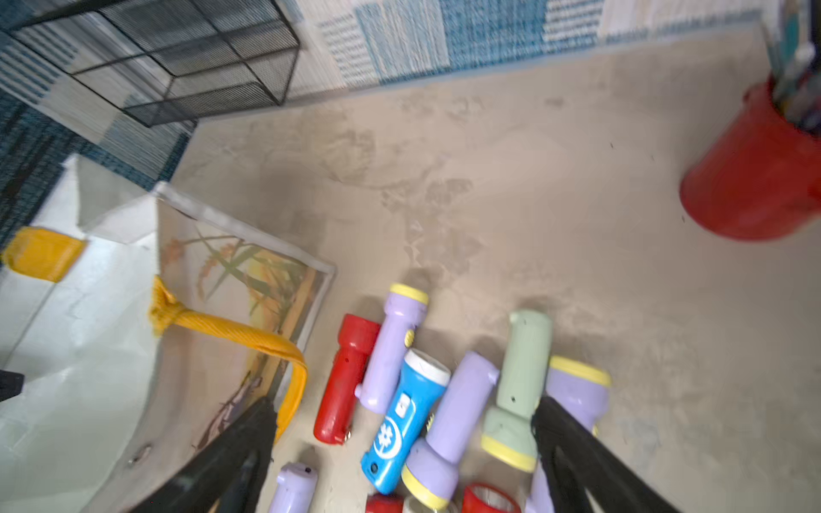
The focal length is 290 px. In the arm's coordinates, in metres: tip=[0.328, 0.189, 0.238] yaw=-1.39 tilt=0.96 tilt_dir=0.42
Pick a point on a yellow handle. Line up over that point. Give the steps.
Yellow handle: pixel (169, 312)
Spot straight below the gripper: (475, 413)
Gap right in the picture ~ -0.158 m
Gap up in the picture ~ 0.050 m
Picture right, in the arm's axes = (cos(yaw), sin(yaw)) = (cos(-1.39), sin(-1.39)) = (0.180, -0.984)
Picture up, in the arm's axes = (-sin(yaw), cos(yaw)) = (0.984, 0.180)
Move = gap right * picture right + gap up * picture up = -0.158 * (0.180, -0.984) + 0.050 * (0.984, 0.180) = (0.021, 0.164) m
Goal = tip + move = (0.328, 0.189) + (0.021, 0.164) = (0.349, 0.353) m
Length of the move = sqrt(0.021**2 + 0.164**2) = 0.165 m
Lined up already (within 0.02 m)? 0.165 >= 0.02, so no
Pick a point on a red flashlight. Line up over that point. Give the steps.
Red flashlight: pixel (357, 332)
Spot straight below the gripper: (475, 413)
Gap right in the picture ~ -0.117 m
Gap up in the picture ~ 0.072 m
Picture right, in the arm's axes = (cos(yaw), sin(yaw)) = (cos(-1.39), sin(-1.39)) = (0.180, -0.984)
Picture up, in the arm's axes = (-sin(yaw), cos(yaw)) = (0.984, 0.180)
Move = gap right * picture right + gap up * picture up = -0.117 * (0.180, -0.984) + 0.072 * (0.984, 0.180) = (0.050, 0.128) m
Goal = tip + move = (0.328, 0.189) + (0.050, 0.128) = (0.378, 0.317) m
Length of the move = sqrt(0.050**2 + 0.128**2) = 0.137 m
Lined up already (within 0.02 m)? 0.137 >= 0.02, so no
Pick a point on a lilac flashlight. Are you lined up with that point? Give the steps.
Lilac flashlight: pixel (297, 476)
Spot straight below the gripper: (475, 413)
Gap right in the picture ~ -0.180 m
Gap up in the picture ~ -0.055 m
Picture right, in the arm's axes = (cos(yaw), sin(yaw)) = (cos(-1.39), sin(-1.39)) = (0.180, -0.984)
Picture up, in the arm's axes = (-sin(yaw), cos(yaw)) = (0.984, 0.180)
Move = gap right * picture right + gap up * picture up = -0.180 * (0.180, -0.984) + (-0.055) * (0.984, 0.180) = (-0.087, 0.167) m
Goal = tip + move = (0.328, 0.189) + (-0.087, 0.167) = (0.241, 0.356) m
Length of the move = sqrt((-0.087)**2 + 0.167**2) = 0.188 m
Lined up (within 0.02 m)? 0.188 >= 0.02, so no
